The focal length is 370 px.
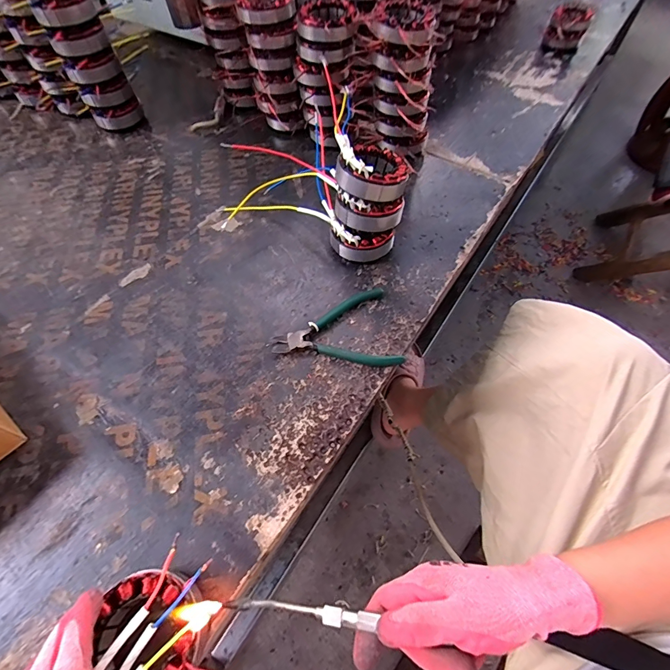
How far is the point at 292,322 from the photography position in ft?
1.508

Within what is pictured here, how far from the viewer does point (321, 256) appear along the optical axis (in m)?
0.526

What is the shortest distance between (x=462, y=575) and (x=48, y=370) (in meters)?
0.472

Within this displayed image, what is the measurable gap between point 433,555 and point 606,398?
1.889 feet

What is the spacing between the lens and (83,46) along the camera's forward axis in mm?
589

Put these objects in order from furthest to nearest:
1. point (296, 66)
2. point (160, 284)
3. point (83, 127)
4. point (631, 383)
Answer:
point (83, 127) → point (296, 66) → point (160, 284) → point (631, 383)

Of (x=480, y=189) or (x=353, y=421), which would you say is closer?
(x=353, y=421)

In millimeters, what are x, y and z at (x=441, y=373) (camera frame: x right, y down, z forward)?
(297, 107, 1024)

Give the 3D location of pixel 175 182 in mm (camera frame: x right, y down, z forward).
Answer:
(-266, -255, 615)

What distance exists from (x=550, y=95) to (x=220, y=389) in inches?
34.45

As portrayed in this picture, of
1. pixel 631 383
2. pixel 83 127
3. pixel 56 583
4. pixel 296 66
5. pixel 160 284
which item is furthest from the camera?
pixel 83 127

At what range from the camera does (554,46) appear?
0.872m

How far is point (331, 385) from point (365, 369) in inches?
1.73

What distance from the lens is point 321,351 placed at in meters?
0.433

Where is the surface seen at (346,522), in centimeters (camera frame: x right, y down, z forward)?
(2.5, 43.0, 84.2)

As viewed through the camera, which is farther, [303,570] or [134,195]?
[303,570]

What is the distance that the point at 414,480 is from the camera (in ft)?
2.902

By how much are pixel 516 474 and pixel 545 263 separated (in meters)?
0.950

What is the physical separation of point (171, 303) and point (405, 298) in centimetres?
30.5

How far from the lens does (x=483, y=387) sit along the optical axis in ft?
1.860

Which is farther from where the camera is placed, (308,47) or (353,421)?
(308,47)

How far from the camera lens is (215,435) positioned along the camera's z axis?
15.11 inches

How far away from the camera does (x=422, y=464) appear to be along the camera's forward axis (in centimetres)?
90.3
